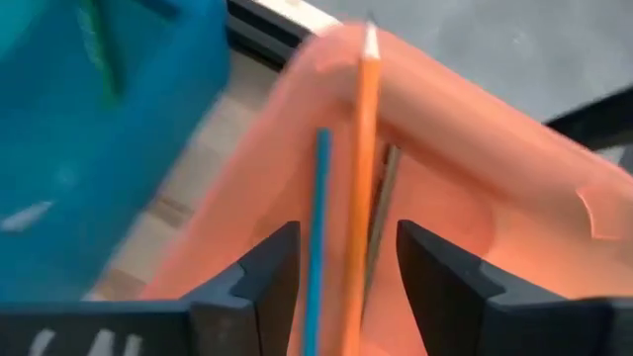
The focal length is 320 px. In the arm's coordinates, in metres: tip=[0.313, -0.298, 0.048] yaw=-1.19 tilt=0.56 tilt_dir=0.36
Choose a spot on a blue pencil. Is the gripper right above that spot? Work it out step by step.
Blue pencil: at (316, 207)
Spot straight below the gripper: (342, 237)
Gap right in the picture ≈ -0.013 m
Gap up in the picture ≈ 0.014 m
Picture right, in the arm's axes = (cos(yaw), sin(yaw)) = (cos(-1.19), sin(-1.19)) = (0.372, -0.928)
Picture up, in the arm's axes = (-sin(yaw), cos(yaw)) = (0.928, 0.372)
Move = gap right · picture right + gap up · picture up = -0.013 · (0.372, -0.928) + 0.014 · (0.928, 0.372) = (0.008, 0.017) m
Goal = tip + move = (0.313, -0.298) + (0.008, 0.017) = (0.321, -0.281) m
Length of the move = √(0.008² + 0.017²) = 0.019 m
Lined up (within 0.02 m)? 0.019 < 0.02, so yes
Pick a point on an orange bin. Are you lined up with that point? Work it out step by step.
Orange bin: at (465, 188)
Spot straight below the gripper: (342, 237)
Gap right in the picture ≈ 0.065 m
Gap up in the picture ≈ 0.025 m
Picture right, in the arm's axes = (cos(yaw), sin(yaw)) = (cos(-1.19), sin(-1.19)) = (0.372, -0.928)
Picture up, in the arm's axes = (-sin(yaw), cos(yaw)) = (0.928, 0.372)
Move = gap right · picture right + gap up · picture up = 0.065 · (0.372, -0.928) + 0.025 · (0.928, 0.372) = (0.047, -0.051) m
Goal = tip + move = (0.313, -0.298) + (0.047, -0.051) = (0.360, -0.349) m
Length of the move = √(0.047² + (-0.051)²) = 0.069 m
Lined up (within 0.02 m)? 0.069 ≥ 0.02, so no
